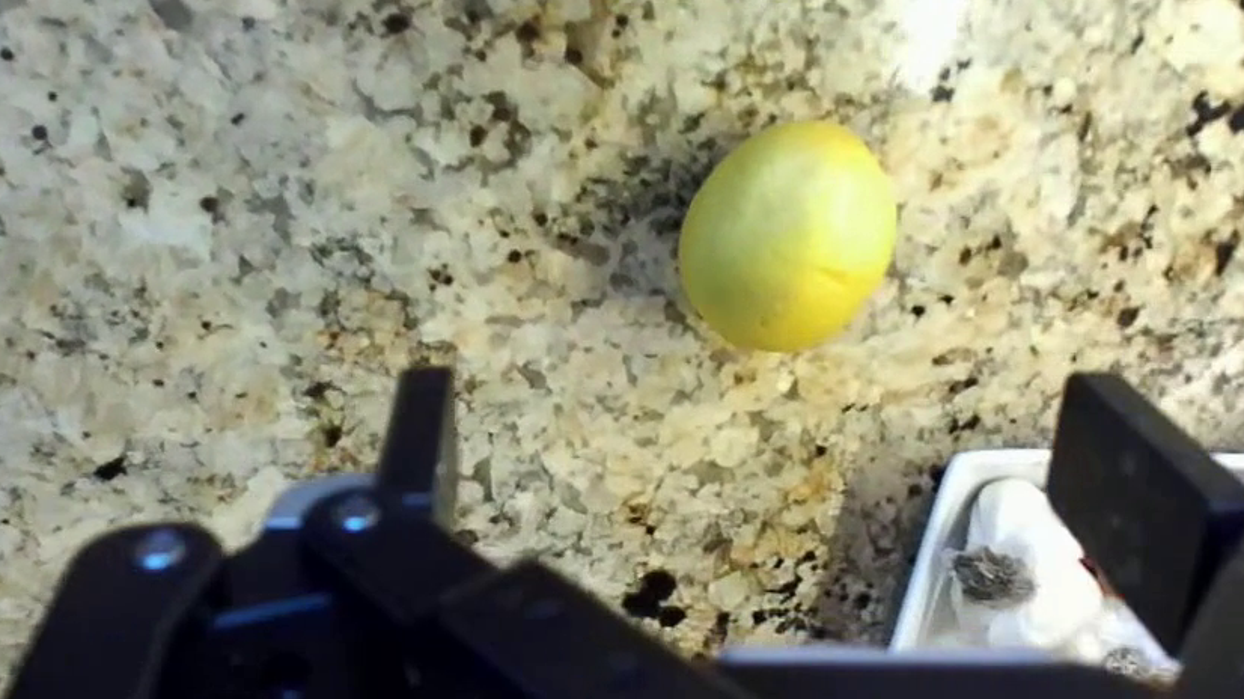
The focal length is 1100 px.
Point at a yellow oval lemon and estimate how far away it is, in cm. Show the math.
Pixel: (788, 235)
Endpoints: (716, 335), (862, 140)
Size in the image = √((862 - 716)² + (335 - 140)²) = 244 px
Actual size ≈ 6.8 cm
Distance = focal length · actual size / size in the image = 1100 · 6.8 / 244 = 30.7 cm
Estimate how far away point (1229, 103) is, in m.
0.367
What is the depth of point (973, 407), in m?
0.402
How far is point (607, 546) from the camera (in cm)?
40.0
